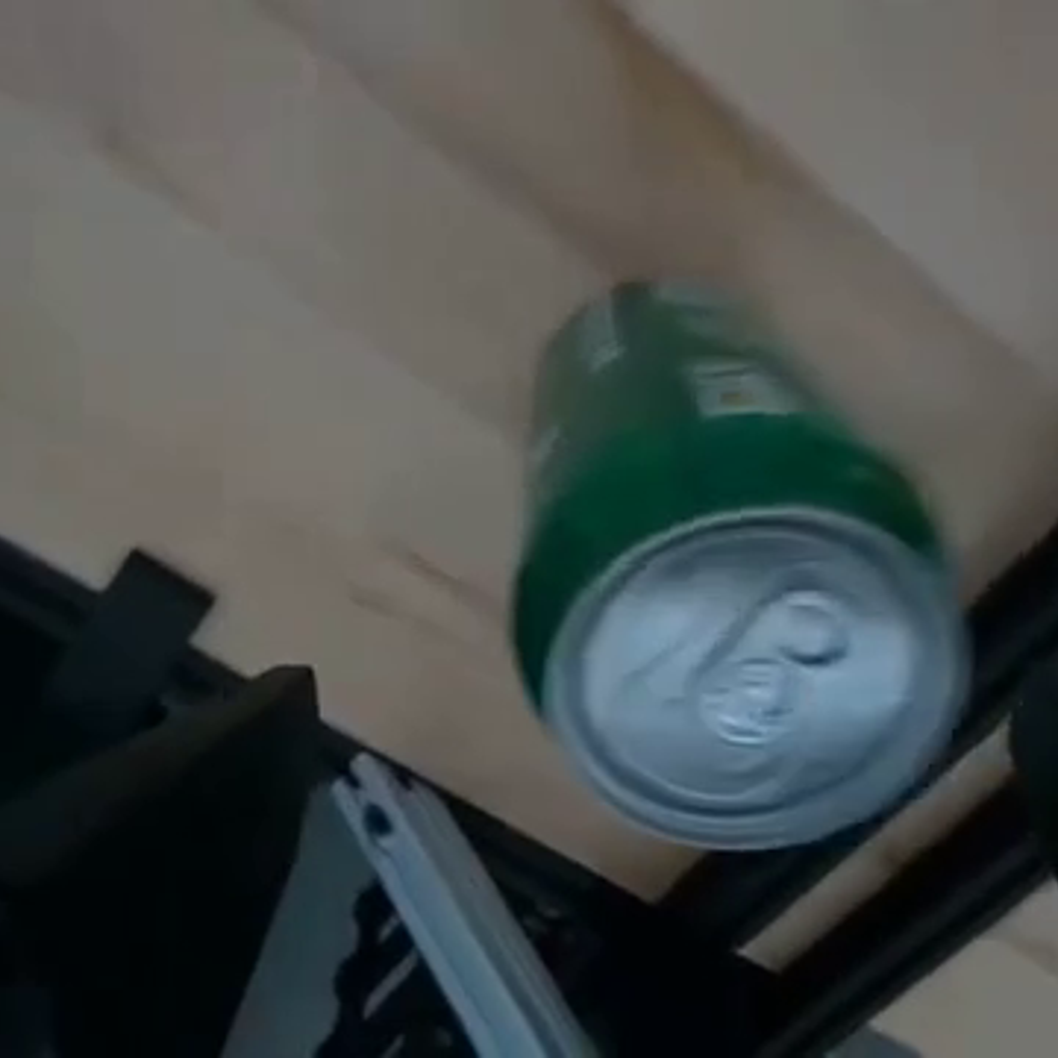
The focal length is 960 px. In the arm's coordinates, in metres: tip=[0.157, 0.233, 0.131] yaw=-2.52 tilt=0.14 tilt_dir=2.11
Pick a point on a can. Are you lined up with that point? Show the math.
Can: at (739, 618)
Spot straight below the gripper: (644, 628)
Gap right in the image ≈ 0.012 m
Gap up in the image ≈ 0.001 m
Image right, in the arm's axes = (cos(yaw), sin(yaw)) = (cos(-2.52), sin(-2.52)) = (-0.813, -0.582)
Image up, in the arm's axes = (-sin(yaw), cos(yaw)) = (0.582, -0.813)
Move = gap right × image right + gap up × image up = 0.012 × (-0.813, -0.582) + 0.001 × (0.582, -0.813) = (-0.009, -0.008) m
Target = tip + move = (0.157, 0.233) + (-0.009, -0.008) = (0.148, 0.225) m
Length of the move = √((-0.009)² + (-0.008)²) = 0.012 m
Lined up (within 0.02 m)? 0.012 < 0.02, so yes
